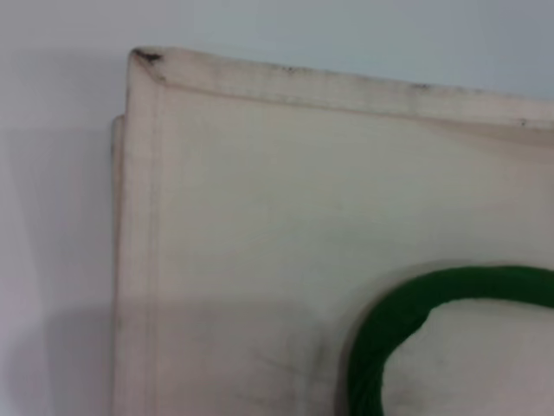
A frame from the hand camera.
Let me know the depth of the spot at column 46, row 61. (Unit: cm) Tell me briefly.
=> It's about 20.1cm away.
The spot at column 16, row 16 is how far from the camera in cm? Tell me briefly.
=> Its depth is about 20.0cm.
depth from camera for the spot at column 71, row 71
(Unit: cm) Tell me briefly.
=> It's 20.4cm away.
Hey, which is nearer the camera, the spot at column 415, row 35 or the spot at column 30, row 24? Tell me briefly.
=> The spot at column 30, row 24.
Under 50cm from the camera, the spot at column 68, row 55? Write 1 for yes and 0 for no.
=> 1
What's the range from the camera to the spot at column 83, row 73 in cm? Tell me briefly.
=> About 20.5cm.
